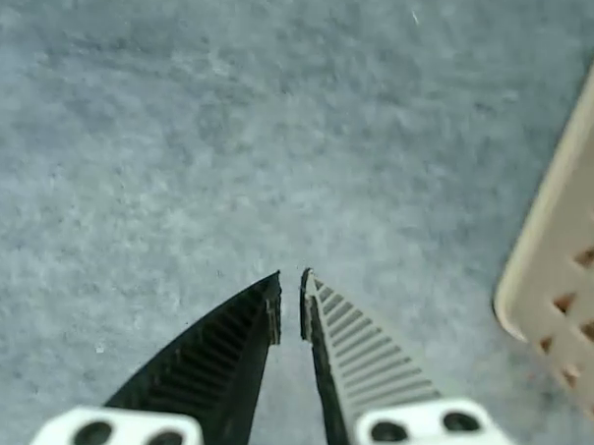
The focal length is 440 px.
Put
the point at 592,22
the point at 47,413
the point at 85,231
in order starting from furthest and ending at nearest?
the point at 47,413, the point at 85,231, the point at 592,22

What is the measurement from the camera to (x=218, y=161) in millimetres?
160

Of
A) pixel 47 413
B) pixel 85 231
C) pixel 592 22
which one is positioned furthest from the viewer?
pixel 47 413

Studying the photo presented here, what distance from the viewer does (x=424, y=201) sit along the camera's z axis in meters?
0.160

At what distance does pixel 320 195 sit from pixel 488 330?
0.085 meters

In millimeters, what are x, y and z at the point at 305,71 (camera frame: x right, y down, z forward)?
(3, -51, 150)

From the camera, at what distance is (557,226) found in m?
0.151

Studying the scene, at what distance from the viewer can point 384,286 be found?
171 mm

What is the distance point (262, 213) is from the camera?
165 mm

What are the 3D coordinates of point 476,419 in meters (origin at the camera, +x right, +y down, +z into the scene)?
(0.030, 0.033, 0.074)

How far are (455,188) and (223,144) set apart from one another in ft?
0.276

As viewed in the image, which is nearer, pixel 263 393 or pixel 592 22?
pixel 592 22

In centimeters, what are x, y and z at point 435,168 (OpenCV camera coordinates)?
(4.9, -1.9, 15.7)

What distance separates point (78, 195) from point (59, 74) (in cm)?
4.3

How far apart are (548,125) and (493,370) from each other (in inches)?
3.82

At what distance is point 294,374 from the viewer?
0.182m

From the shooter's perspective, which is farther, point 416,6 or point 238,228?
point 238,228

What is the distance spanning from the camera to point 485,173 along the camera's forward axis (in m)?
0.157

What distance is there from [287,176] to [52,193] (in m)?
0.089

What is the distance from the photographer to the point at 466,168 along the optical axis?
156 millimetres

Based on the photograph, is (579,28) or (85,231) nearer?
(579,28)

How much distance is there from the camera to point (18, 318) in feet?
0.606

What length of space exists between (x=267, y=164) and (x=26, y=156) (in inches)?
3.50
